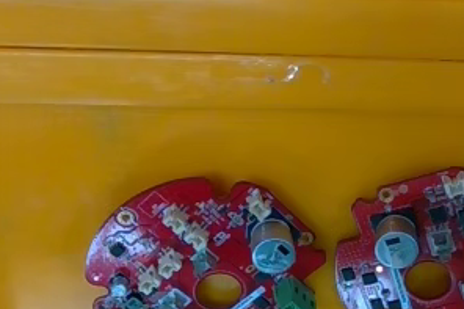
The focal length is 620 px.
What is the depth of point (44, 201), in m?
0.246
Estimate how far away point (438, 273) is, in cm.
25.5
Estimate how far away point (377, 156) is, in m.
0.238
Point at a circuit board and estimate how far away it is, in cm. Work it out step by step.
Location: (198, 273)
Edge pixels: (94, 307), (313, 234)
Apparent size = √((313 − 94)² + (307 − 234)²) = 231 px
Physical size ≈ 9.6 cm
Distance = focal length × physical size / apparent size = 620 × 9.6 / 231 = 25.8 cm
